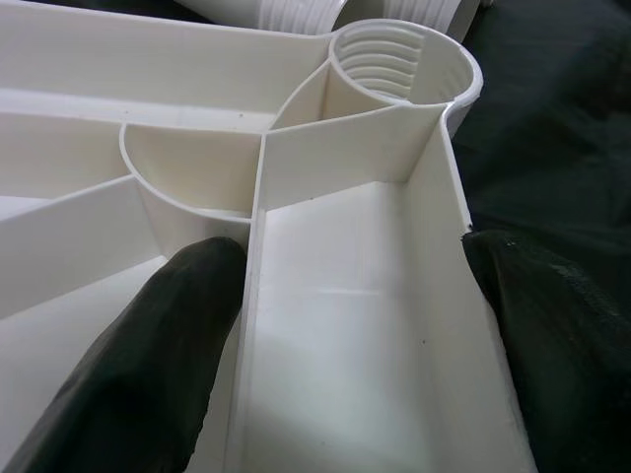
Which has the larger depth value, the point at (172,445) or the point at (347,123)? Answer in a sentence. My answer is the point at (347,123).
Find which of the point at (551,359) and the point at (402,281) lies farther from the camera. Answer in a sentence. The point at (402,281) is farther.
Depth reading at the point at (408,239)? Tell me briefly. Depth: 4.9 inches.
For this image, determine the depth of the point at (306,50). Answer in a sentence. I'd say 5.5 inches.
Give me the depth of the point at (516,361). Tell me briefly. 2.8 inches or so.
